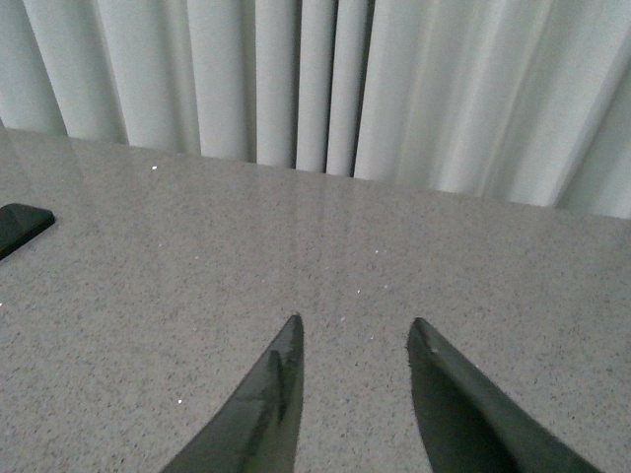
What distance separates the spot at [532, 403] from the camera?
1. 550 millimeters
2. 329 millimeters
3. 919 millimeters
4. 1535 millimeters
2. 329 millimeters
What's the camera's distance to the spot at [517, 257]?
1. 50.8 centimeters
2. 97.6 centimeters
1. 50.8 centimeters
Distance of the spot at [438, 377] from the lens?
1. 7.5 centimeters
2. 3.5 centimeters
1. 7.5 centimeters
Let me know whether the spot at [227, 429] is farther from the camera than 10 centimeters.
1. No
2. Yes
1. No
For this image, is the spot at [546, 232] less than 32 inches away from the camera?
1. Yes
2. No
1. Yes
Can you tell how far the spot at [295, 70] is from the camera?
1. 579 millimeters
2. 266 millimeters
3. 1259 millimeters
1. 579 millimeters
